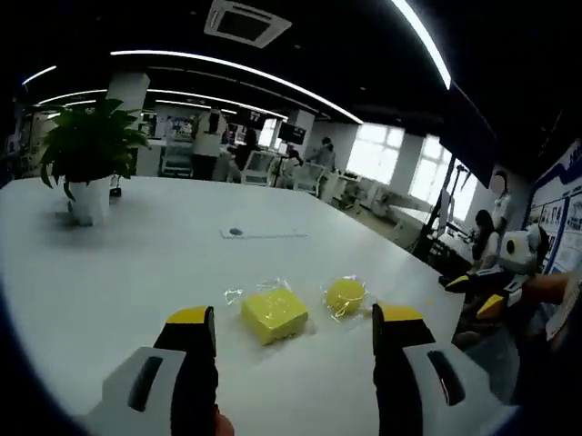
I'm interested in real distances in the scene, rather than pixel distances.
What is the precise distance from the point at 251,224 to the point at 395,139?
5.504 meters

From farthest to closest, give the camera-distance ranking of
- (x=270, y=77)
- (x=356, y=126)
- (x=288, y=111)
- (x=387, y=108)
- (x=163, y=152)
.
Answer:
(x=288, y=111) → (x=356, y=126) → (x=387, y=108) → (x=270, y=77) → (x=163, y=152)

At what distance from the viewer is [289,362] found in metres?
0.223

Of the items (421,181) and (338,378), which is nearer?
(338,378)

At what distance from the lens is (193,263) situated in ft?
1.199

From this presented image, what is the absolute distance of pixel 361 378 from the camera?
20.8 cm

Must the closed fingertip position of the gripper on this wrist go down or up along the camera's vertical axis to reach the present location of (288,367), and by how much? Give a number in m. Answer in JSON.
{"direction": "down", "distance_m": 0.162}

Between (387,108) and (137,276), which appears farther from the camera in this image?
(387,108)

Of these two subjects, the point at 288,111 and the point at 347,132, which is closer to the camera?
the point at 347,132

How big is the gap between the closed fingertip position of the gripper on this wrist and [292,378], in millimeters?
185

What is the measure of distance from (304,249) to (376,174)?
5.261m

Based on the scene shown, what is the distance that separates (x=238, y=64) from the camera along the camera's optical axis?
2929mm

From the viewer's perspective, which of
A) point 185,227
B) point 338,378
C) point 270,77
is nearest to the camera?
point 338,378

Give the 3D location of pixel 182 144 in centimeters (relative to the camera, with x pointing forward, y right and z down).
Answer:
(248.4, -174.7, -115.2)

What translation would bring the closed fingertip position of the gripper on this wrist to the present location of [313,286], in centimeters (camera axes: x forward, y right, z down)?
(29.2, 4.5, 10.3)

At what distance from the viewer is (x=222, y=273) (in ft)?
1.219

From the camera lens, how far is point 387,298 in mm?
427

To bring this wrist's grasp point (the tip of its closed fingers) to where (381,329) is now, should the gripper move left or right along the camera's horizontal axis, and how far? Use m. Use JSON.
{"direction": "right", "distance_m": 0.041}

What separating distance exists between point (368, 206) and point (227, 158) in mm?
3659

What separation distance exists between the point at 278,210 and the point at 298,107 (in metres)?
6.627

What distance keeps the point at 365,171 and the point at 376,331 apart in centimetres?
588.3

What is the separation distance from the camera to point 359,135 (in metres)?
5.539

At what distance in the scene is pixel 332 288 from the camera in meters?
0.369

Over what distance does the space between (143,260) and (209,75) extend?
5791 mm

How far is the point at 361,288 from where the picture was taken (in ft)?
1.257

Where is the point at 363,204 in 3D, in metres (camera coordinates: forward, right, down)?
(4.871, 1.824, -0.366)

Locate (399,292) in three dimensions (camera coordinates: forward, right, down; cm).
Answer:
(46.0, 29.9, 21.1)
